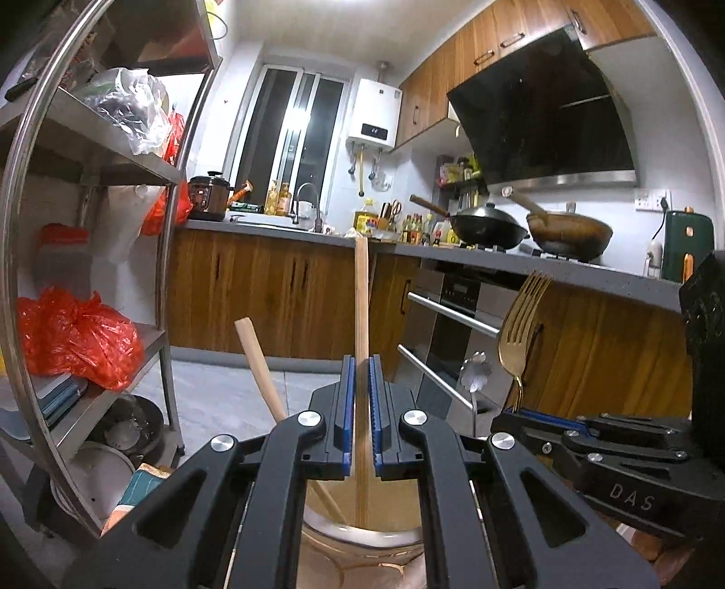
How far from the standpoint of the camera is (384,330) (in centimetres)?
132.6

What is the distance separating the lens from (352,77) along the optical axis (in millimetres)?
1849

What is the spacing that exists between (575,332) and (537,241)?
455 millimetres

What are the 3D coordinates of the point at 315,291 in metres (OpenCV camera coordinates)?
(-0.235, -0.030, 1.477)

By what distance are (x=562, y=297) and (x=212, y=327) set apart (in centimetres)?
151.0

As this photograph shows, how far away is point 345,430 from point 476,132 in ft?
5.04

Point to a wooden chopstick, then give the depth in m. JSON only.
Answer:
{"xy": [361, 308], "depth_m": 0.142}

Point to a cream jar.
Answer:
(362, 536)

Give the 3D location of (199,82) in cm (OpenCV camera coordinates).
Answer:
(-94.1, -126.5, 106.7)

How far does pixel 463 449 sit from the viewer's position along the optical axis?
0.224ft

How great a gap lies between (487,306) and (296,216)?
137.5 cm

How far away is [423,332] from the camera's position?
0.99 m

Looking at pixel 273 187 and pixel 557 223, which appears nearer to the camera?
pixel 557 223

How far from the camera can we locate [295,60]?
1646mm

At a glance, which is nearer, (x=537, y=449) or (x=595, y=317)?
(x=537, y=449)

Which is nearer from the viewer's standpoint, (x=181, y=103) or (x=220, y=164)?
(x=181, y=103)

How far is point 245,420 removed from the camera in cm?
102.3

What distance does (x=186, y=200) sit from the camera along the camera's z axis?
3.471ft

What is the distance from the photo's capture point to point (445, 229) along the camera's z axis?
1684 mm
